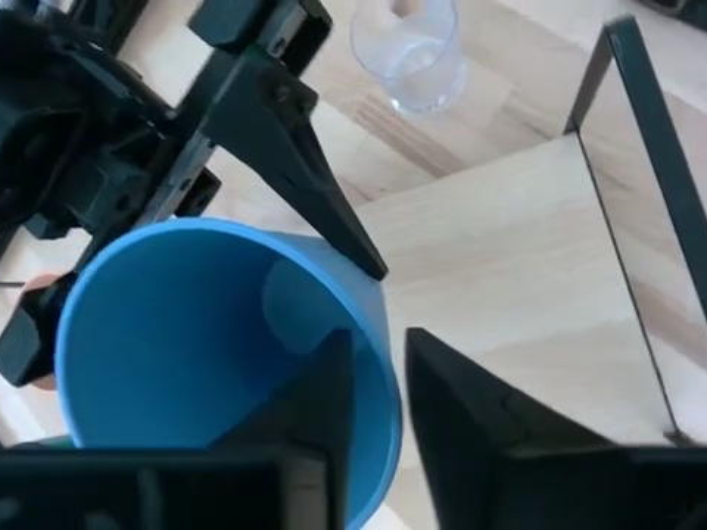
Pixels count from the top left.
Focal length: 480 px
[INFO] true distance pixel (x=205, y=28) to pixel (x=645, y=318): 32.8 cm
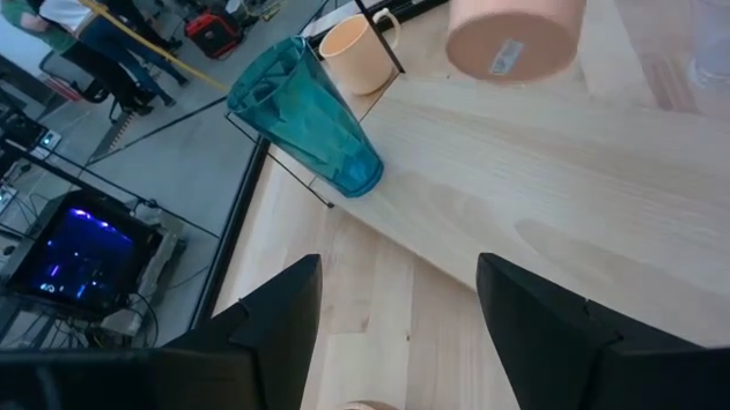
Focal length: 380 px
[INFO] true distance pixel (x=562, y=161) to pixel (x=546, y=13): 19.0 cm
